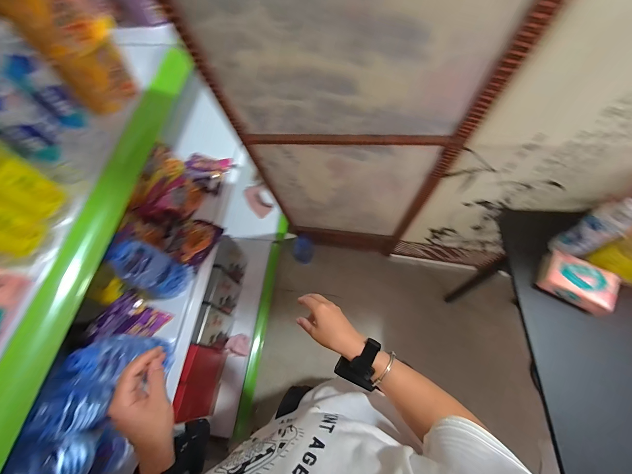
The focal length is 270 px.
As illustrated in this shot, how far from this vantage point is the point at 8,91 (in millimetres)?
344

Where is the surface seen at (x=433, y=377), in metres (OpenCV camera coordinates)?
(0.565, 0.674, 1.323)

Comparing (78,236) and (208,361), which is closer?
(78,236)

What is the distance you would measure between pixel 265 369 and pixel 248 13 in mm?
1350

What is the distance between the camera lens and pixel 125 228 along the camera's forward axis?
750mm

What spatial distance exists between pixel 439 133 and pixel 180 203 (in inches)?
28.38

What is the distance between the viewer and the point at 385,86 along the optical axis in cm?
47.9

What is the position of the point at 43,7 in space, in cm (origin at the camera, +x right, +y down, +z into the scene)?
(-38.5, -32.3, 38.8)

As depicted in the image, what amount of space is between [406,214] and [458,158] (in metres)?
0.377

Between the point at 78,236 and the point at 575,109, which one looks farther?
the point at 575,109

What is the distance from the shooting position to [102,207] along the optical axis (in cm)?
46.5

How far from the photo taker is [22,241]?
0.372 meters

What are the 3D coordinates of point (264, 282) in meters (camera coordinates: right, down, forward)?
(-0.262, 0.230, 1.387)

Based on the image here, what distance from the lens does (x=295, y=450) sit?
0.871 ft

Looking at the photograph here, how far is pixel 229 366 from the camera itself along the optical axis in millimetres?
1187

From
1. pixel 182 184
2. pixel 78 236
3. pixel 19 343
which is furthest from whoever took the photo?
pixel 182 184

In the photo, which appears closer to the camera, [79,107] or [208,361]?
[79,107]

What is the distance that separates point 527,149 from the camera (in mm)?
599

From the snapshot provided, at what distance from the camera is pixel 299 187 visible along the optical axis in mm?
924

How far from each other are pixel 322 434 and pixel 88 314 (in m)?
0.640

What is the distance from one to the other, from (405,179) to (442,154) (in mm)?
140

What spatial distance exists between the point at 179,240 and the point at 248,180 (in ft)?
2.747

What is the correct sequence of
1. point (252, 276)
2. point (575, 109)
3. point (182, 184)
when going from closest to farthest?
1. point (575, 109)
2. point (182, 184)
3. point (252, 276)
